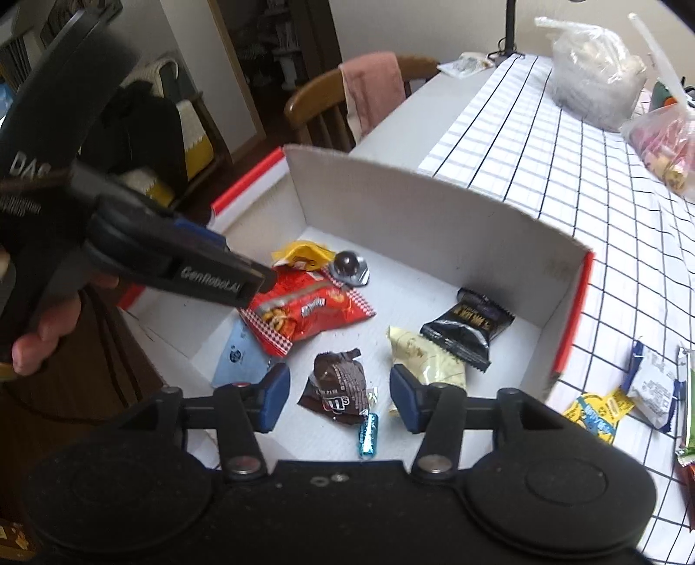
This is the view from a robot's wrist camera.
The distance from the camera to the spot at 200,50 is 52.5 in.
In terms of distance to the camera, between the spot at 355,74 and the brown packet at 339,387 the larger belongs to the spot at 355,74.
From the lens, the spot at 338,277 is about 12.3 in away.
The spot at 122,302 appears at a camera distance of 8.4 in.
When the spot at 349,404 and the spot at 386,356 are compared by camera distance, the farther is the spot at 386,356.
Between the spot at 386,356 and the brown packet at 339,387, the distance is 2.3 in.
